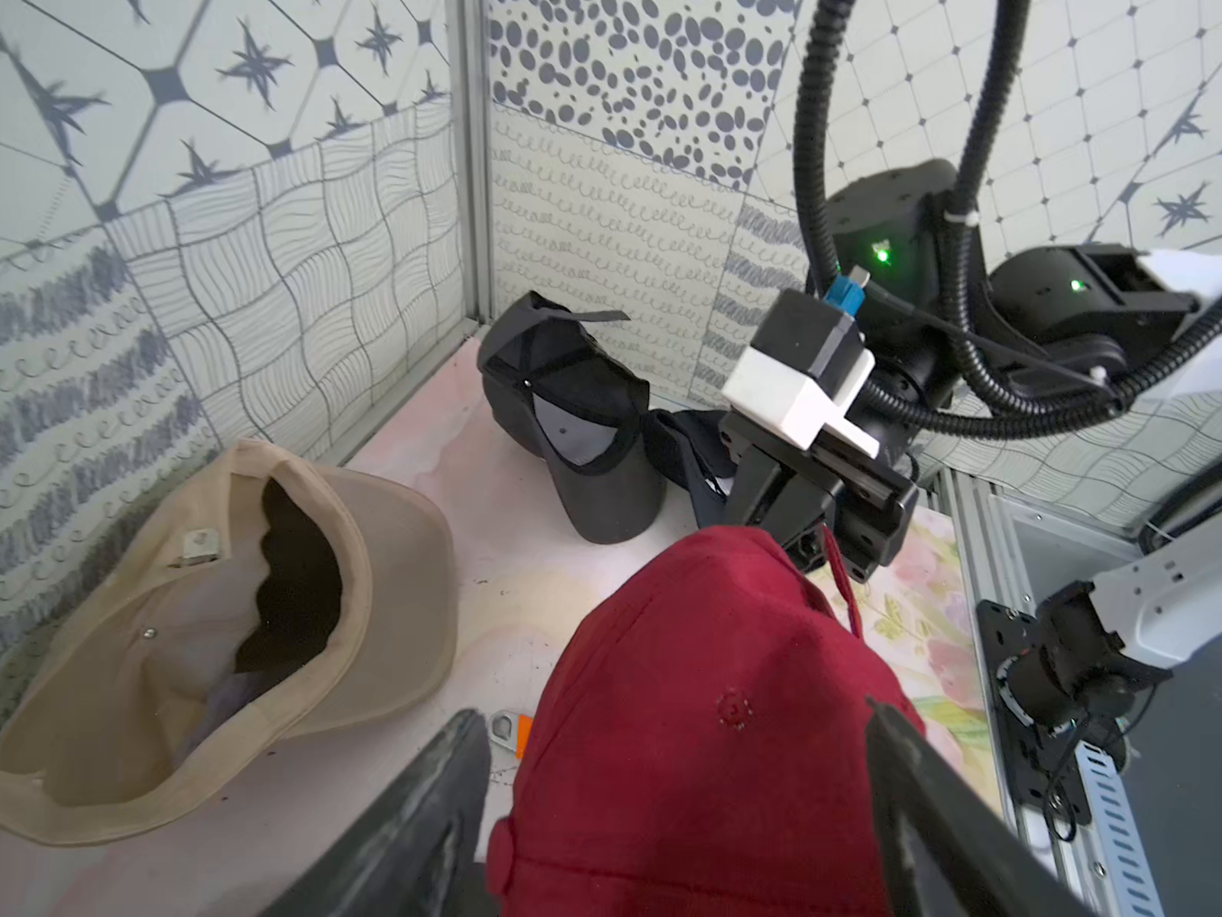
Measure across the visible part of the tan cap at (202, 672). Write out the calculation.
True span ≈ 15.0 cm
Edges: (136, 535), (247, 766)
Span in the image = √((247 − 136)² + (766 − 535)²) = 256 px
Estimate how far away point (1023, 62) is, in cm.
46.3
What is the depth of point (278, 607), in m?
0.418
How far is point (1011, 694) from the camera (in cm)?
51.5
